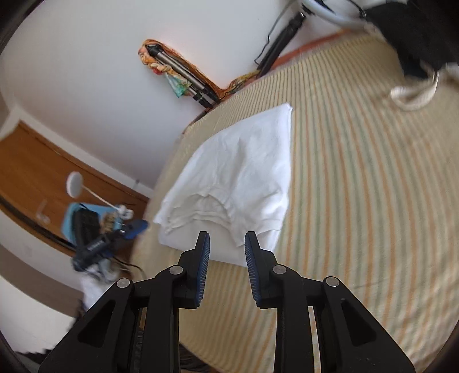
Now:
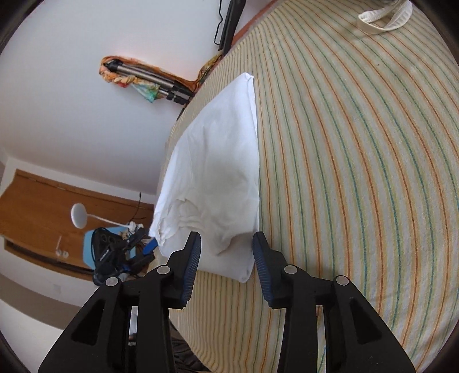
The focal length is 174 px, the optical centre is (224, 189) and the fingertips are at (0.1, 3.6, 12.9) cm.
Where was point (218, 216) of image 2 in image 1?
[249, 215]
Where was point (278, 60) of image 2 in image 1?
[317, 102]
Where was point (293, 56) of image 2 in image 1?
[331, 104]
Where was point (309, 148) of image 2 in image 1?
[330, 179]
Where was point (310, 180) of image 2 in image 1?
[328, 202]
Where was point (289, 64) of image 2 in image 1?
[325, 109]
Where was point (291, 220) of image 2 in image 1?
[309, 227]
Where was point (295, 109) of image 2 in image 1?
[324, 147]
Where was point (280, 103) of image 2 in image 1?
[313, 139]
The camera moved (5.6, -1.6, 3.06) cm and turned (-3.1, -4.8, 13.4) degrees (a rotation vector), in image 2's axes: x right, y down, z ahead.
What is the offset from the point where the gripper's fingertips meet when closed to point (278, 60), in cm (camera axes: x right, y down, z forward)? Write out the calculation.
Match in image 1: (317, 102)
Lens distortion: too large to triangulate
Estimated depth ~ 16.6 cm
Right of the camera ~ 6.7 cm
Down from the camera ~ -16.2 cm
From the fingertips = (right, down, depth) - fingertips = (6.7, -16.2, 16.6) - (0.1, 3.6, 12.9) = (6.6, -19.8, 3.7) cm
Between the fingers? no
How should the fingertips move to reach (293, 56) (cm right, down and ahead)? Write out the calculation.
Match in image 1: (331, 104)
Lens distortion: too large to triangulate
Estimated depth ~ 14.5 cm
Right of the camera ~ 7.9 cm
Down from the camera ~ -15.2 cm
From the fingertips = (right, down, depth) - fingertips = (7.9, -15.2, 14.5) - (0.1, 3.6, 12.9) = (7.8, -18.8, 1.6) cm
Between the fingers? no
